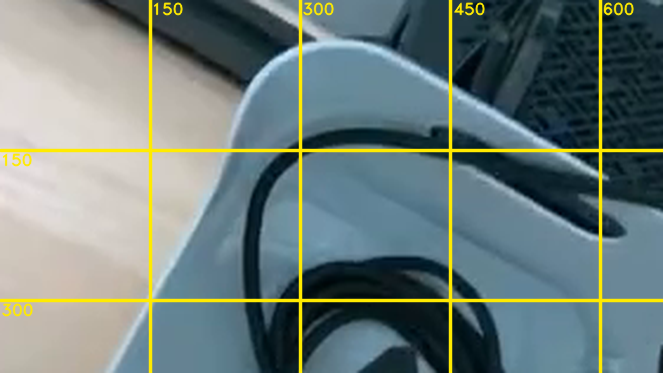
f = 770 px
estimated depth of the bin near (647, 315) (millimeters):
193
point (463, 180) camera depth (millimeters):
197
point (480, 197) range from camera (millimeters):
201
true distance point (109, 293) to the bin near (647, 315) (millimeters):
149
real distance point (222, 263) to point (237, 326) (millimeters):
19
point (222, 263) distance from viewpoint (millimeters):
229
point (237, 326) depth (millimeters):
229
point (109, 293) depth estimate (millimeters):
225
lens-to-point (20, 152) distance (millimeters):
229
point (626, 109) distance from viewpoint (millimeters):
561
